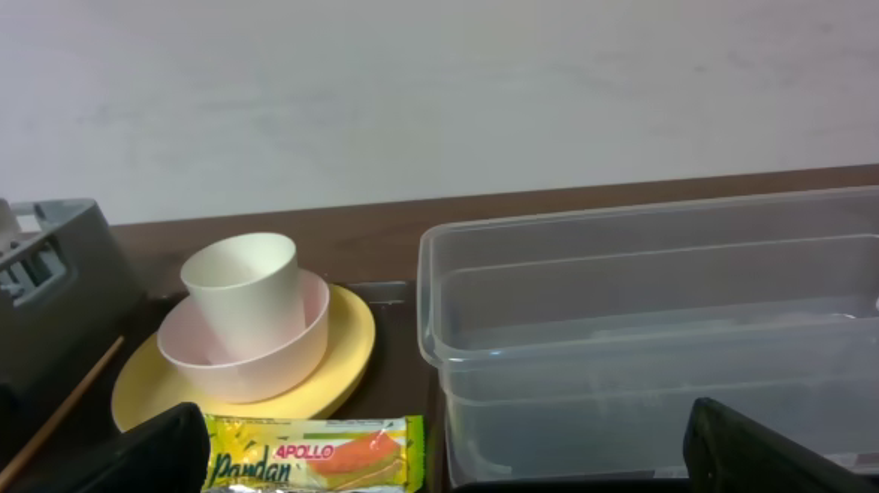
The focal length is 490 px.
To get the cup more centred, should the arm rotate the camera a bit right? No.
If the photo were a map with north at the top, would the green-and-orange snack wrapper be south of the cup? Yes.
